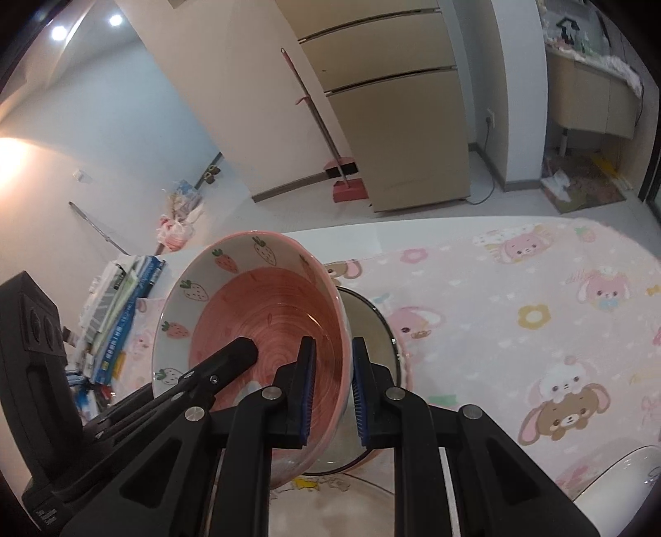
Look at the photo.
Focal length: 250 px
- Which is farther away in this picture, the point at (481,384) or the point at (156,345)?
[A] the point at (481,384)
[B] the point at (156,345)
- [A] the point at (481,384)
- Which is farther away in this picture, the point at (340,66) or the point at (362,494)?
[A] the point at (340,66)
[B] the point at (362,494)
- [A] the point at (340,66)
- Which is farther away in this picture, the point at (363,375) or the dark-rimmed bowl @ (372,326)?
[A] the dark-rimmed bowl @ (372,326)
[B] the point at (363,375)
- [A] the dark-rimmed bowl @ (372,326)
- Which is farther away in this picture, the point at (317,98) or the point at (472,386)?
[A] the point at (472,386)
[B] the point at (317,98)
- [B] the point at (317,98)
